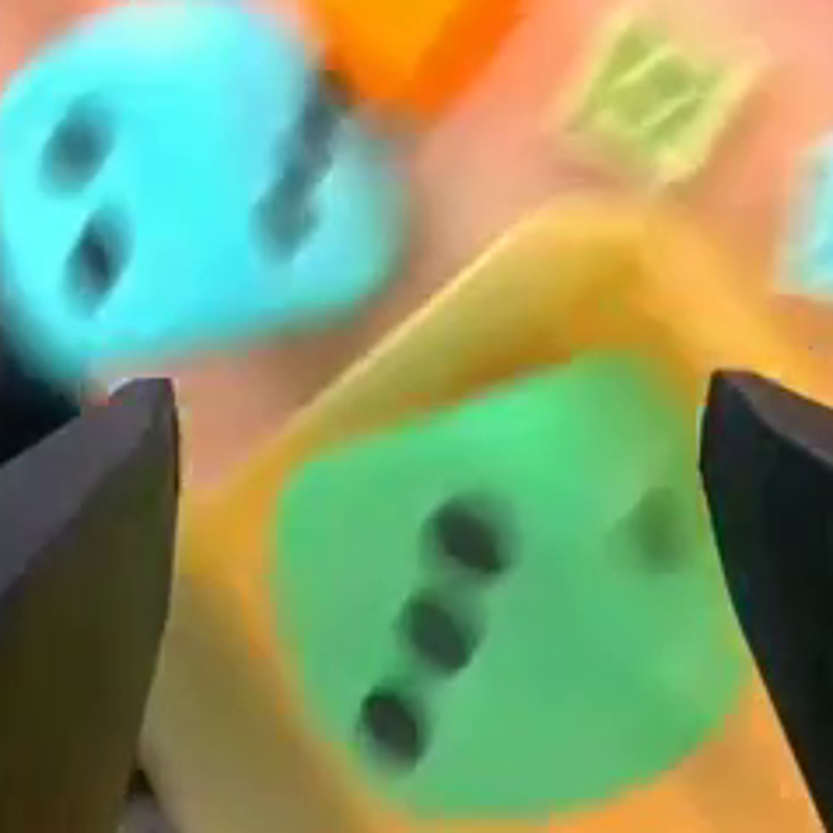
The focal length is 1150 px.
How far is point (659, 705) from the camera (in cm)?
20.2
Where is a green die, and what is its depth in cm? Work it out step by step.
Pixel: (505, 617)
Edges: (444, 412), (588, 802)
Size in pixels = √((588 − 444)² + (802 − 412)²) = 416 px
True size ≈ 7.6 cm
Distance = focal length × true size / size in pixels = 1150 × 7.6 / 416 = 21.0 cm
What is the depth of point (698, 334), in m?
0.222
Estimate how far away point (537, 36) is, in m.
0.292
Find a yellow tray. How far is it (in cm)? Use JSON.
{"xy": [596, 281], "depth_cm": 22.9}
